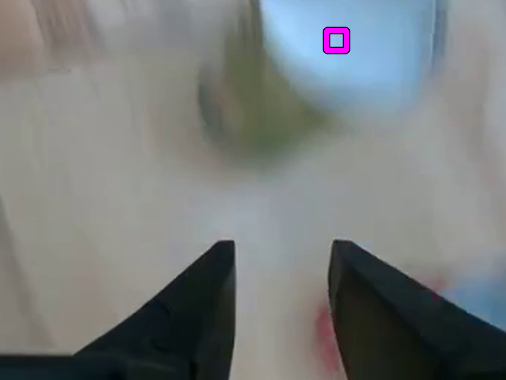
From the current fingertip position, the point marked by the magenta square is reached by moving 0.018 metres to the right, 0.046 metres up and 0.054 metres forward.
